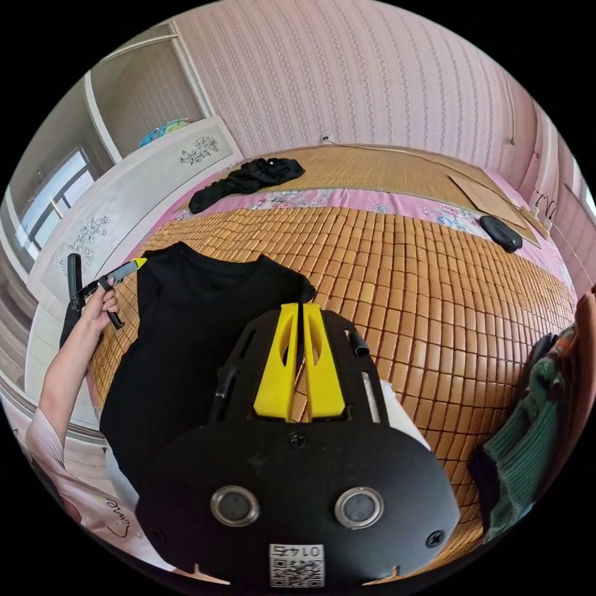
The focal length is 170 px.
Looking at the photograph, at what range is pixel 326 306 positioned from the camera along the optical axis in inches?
13.25

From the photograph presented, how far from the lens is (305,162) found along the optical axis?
928 mm

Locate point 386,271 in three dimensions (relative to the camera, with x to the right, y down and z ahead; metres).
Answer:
(0.202, -0.070, 0.355)

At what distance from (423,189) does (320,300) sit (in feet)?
2.332

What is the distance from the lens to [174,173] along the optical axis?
1032mm

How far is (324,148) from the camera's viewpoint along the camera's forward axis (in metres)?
1.094

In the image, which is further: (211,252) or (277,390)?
(211,252)

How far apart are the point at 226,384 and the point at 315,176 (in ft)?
3.174

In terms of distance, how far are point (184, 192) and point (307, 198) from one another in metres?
1.289

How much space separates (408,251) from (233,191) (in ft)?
3.108

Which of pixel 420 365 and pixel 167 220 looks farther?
pixel 167 220

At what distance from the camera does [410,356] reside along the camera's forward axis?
0.257m

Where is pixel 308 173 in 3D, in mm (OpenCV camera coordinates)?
(69, -699, 794)

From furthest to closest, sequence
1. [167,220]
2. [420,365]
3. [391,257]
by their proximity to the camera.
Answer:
[167,220], [391,257], [420,365]

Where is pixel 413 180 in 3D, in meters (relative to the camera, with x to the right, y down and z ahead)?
(0.554, -0.575, 0.586)

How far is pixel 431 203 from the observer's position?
1.537ft

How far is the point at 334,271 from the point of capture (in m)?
0.389

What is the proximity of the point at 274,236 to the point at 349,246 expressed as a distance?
23.3 cm

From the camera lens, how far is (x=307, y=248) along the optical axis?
449mm

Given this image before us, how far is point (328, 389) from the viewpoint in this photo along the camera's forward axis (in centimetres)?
6.4

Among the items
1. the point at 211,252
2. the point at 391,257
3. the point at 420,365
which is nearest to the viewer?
the point at 420,365

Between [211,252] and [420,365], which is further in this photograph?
[211,252]

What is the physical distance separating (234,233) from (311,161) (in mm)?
804
